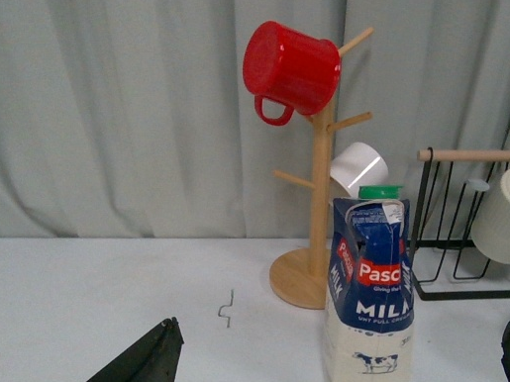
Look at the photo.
If a grayscale depth render shows close things white and distant things black, which would be blacker, the wooden mug tree or the red mug @ [290, 67]?
[1] the red mug
[2] the wooden mug tree
[2] the wooden mug tree

If the items were numbered upward starting from the bottom of the picture, which of the red mug @ [290, 67] or the wooden mug tree gets the smaller number?
[1] the red mug
[2] the wooden mug tree
[2] the wooden mug tree

Which of the red mug @ [290, 67] or the wooden mug tree could a straight wire from the camera reach only using the longer length?
[1] the wooden mug tree
[2] the red mug
[1] the wooden mug tree

Sliding a ruler held flat across the picture from its bottom edge upward, which of the wooden mug tree or the red mug @ [290, 67] does the ruler reach first?
[1] the red mug
[2] the wooden mug tree
[2] the wooden mug tree

